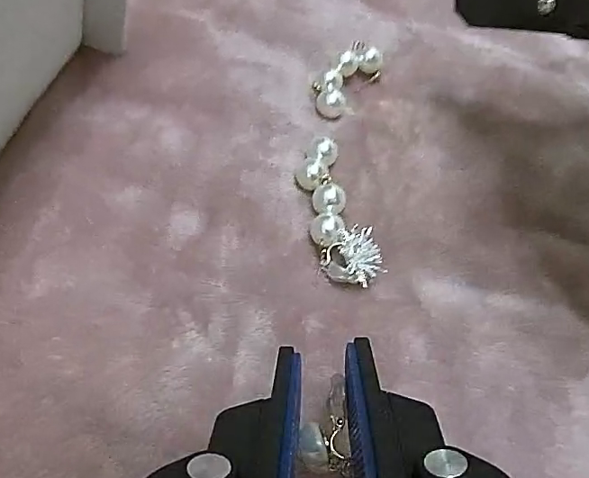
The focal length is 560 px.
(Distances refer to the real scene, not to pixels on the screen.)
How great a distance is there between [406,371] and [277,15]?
0.160 m

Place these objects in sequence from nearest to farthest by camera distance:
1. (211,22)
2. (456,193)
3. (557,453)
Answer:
(557,453) < (456,193) < (211,22)

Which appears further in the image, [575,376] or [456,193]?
[456,193]

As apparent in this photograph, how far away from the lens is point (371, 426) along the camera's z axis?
9.5cm

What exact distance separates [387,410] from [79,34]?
184 millimetres

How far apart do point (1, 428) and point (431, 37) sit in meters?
0.231

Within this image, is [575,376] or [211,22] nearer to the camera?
[575,376]

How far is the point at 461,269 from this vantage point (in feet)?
0.584

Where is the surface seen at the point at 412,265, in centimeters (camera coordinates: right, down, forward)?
(3.8, 0.9, 17.7)

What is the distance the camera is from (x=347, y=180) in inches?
7.56

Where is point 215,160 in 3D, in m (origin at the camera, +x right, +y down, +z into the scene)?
(-0.027, -0.027, 0.188)

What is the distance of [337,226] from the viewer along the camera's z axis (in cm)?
18.1

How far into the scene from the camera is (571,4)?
132 millimetres

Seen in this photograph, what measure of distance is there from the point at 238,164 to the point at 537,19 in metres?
0.111

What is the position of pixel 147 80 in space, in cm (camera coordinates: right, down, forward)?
(-5.7, -6.0, 20.1)

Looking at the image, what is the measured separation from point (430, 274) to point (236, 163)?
0.075 m

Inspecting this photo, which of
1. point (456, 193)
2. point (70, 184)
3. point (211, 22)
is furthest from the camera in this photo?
point (211, 22)

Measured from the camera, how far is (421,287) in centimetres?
17.3

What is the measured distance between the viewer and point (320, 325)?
16.2 centimetres

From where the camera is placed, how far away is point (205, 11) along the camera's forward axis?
22.3cm

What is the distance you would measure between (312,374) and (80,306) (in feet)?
0.229

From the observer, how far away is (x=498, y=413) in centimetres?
15.2

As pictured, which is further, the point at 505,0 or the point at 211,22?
the point at 211,22
